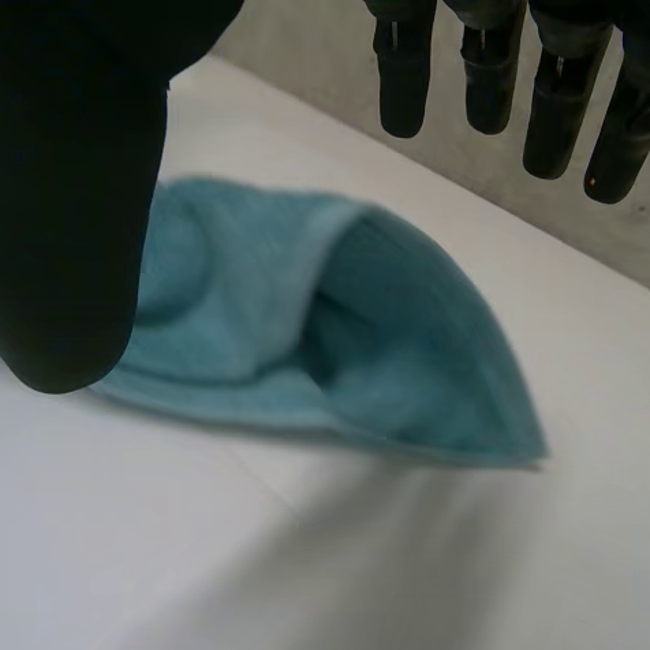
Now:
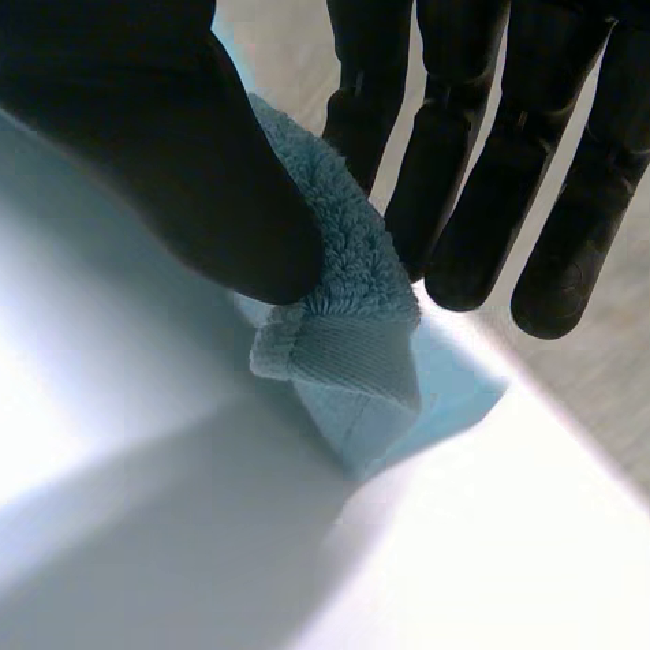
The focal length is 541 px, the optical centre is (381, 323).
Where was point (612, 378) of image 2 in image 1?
out of view
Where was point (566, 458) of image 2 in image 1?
out of view
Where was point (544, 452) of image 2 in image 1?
out of view
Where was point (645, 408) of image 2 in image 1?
out of view
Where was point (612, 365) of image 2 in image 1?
out of view
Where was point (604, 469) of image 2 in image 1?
out of view
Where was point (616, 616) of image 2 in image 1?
out of view
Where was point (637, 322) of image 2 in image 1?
out of view
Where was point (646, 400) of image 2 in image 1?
out of view
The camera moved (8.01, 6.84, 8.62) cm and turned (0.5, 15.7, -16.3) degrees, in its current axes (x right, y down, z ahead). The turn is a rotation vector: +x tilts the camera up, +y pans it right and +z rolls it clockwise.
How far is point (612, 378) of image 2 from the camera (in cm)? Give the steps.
Match in image 1: out of view, so can't triangulate
Estimated depth ≈ 54.9 cm
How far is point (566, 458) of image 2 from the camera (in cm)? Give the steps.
Match in image 1: out of view, so can't triangulate
Estimated depth ≈ 51.5 cm
